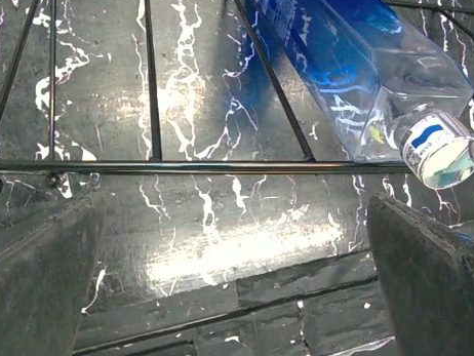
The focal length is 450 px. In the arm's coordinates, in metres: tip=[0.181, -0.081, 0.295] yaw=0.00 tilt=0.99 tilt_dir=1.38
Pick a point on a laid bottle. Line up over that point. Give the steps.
Laid bottle: pixel (348, 61)
Spot straight below the gripper: (153, 190)
Offset right in the picture ≈ 0.092 m
Offset up in the picture ≈ 0.078 m
Picture right, in the arm's axes = (cos(yaw), sin(yaw)) = (cos(0.00), sin(0.00)) = (1.000, 0.000)
Picture up, in the arm's axes = (-sin(yaw), cos(yaw)) = (0.000, 1.000)
Move = offset right · picture right + offset up · picture up = 0.092 · (1.000, 0.000) + 0.078 · (0.000, 1.000) = (0.092, 0.078) m
Target = tip + move = (0.181, -0.081) + (0.092, 0.078) = (0.273, -0.003) m
Length of the move = √(0.092² + 0.078²) = 0.121 m
Lined up before the move (within 0.02 m)? 0.121 ≥ 0.02, so no
